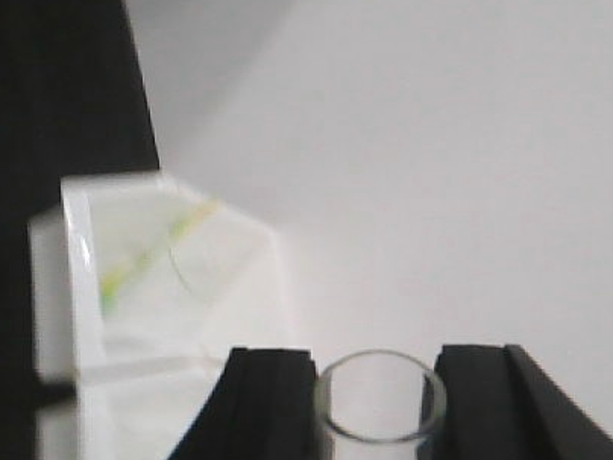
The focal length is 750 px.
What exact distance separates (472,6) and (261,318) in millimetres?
377

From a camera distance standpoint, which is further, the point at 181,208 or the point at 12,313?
the point at 181,208

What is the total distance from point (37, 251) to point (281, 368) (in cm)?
53.8

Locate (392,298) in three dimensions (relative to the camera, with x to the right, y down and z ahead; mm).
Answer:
(80, 64, 698)

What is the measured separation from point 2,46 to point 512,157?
1.588ft

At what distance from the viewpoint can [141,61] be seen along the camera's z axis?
2.841 feet

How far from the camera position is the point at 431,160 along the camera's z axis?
71.7 centimetres

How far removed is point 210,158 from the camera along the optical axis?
0.803 meters

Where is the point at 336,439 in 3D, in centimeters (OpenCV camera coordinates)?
(0.4, 2.8, 10.0)

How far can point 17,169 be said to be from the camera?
2.042 feet

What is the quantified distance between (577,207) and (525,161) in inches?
2.52

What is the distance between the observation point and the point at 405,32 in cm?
76.1

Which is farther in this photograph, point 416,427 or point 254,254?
point 254,254

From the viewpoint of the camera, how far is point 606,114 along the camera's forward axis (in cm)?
66.8

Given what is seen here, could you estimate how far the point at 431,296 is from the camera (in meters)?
0.685

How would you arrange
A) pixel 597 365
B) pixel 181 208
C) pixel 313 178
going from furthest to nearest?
pixel 313 178
pixel 181 208
pixel 597 365

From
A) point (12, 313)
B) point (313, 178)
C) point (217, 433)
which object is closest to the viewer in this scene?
point (217, 433)

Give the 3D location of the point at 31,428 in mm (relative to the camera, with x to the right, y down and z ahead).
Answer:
(-182, 132, 527)

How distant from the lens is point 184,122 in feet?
2.709

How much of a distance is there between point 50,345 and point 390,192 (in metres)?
0.334

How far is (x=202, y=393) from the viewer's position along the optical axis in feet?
1.878

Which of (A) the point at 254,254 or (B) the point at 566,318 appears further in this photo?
(A) the point at 254,254

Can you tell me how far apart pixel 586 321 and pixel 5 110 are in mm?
528
